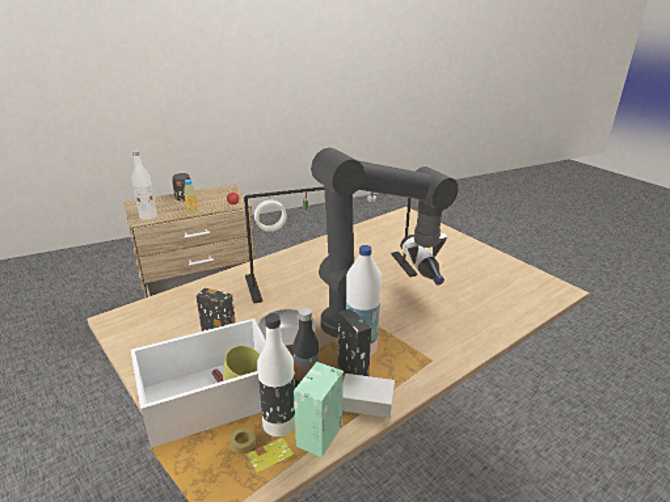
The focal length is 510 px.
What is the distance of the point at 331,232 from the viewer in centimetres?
130.4

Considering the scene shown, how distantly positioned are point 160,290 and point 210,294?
1.32 meters

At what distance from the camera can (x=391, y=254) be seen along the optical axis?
1848 mm

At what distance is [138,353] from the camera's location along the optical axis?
1213 millimetres

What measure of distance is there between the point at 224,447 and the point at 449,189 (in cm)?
83.7

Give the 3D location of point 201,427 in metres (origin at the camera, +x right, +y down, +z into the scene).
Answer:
(-0.299, 0.396, 1.144)

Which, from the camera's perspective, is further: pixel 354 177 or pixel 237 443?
pixel 354 177

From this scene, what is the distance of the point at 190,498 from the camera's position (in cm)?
100.5

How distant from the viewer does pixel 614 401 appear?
7.624ft

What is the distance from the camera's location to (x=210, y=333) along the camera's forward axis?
4.177 feet

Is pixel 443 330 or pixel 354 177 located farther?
pixel 443 330

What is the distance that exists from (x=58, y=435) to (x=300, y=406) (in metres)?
1.61

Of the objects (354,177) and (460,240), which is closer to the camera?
(354,177)

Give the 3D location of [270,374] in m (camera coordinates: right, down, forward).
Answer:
(-0.131, 0.253, 1.047)

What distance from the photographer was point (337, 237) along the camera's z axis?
1.30 meters

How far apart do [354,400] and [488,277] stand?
0.77m

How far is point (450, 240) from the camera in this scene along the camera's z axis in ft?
6.40
